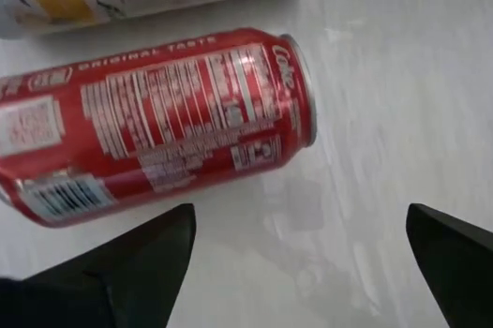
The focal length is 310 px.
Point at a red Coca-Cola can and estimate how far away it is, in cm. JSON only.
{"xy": [120, 130], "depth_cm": 9.7}
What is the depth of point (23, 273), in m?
0.163
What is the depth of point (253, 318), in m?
0.181
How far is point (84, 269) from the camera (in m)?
0.061
